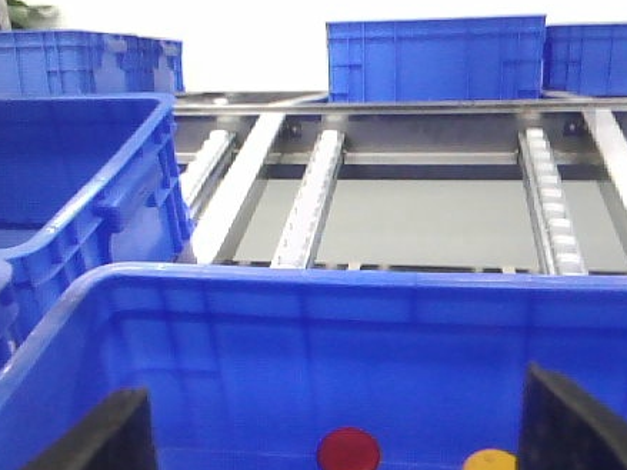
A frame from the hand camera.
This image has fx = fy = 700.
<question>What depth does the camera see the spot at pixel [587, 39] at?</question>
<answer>168.5 centimeters</answer>
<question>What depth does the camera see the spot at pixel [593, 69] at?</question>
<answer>170.6 centimeters</answer>
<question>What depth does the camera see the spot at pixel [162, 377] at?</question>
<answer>49.6 centimeters</answer>
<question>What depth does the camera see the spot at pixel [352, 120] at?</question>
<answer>109.6 centimeters</answer>
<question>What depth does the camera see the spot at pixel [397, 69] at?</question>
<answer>143.4 centimeters</answer>
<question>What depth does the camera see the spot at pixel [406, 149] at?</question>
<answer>110.0 centimeters</answer>
